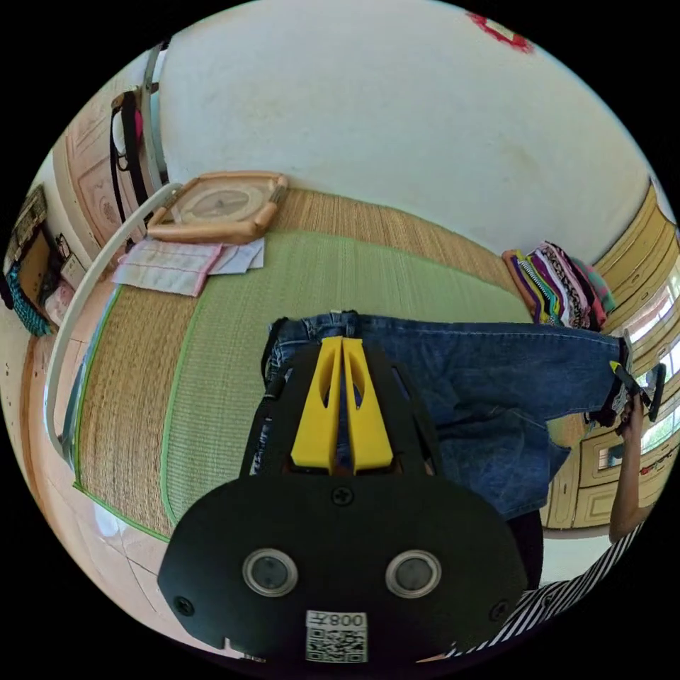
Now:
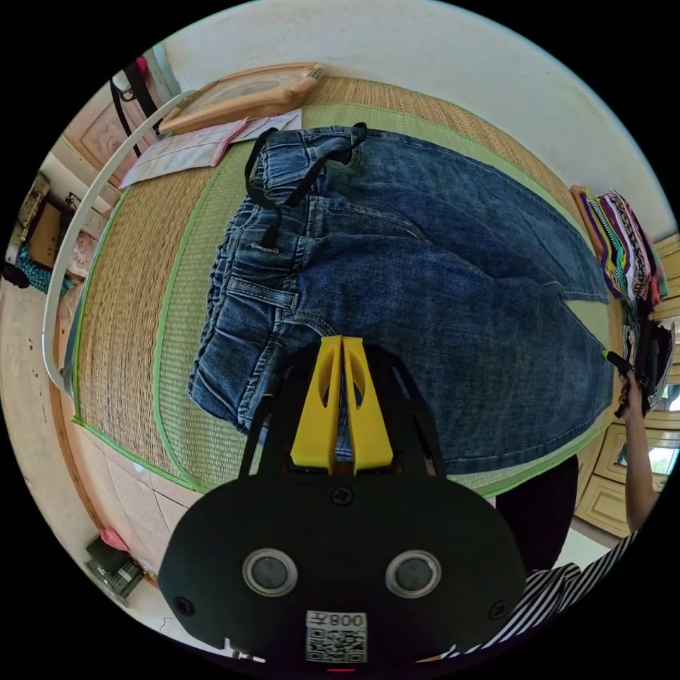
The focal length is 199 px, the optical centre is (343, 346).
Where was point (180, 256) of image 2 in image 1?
[175, 381]
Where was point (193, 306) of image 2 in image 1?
[189, 423]
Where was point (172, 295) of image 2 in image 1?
[172, 411]
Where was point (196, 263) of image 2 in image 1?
[189, 390]
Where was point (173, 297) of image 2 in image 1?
[173, 413]
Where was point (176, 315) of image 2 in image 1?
[176, 427]
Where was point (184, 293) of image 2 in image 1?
[182, 412]
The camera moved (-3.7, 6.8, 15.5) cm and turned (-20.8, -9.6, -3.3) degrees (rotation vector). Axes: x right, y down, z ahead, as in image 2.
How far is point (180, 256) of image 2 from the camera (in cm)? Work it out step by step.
Same point in image 1: (175, 381)
Lens distortion: too large to triangulate
Estimated depth ≈ 24.2 cm
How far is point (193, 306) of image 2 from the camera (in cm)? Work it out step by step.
Same point in image 1: (189, 423)
Lens distortion: too large to triangulate
Estimated depth ≈ 24.1 cm
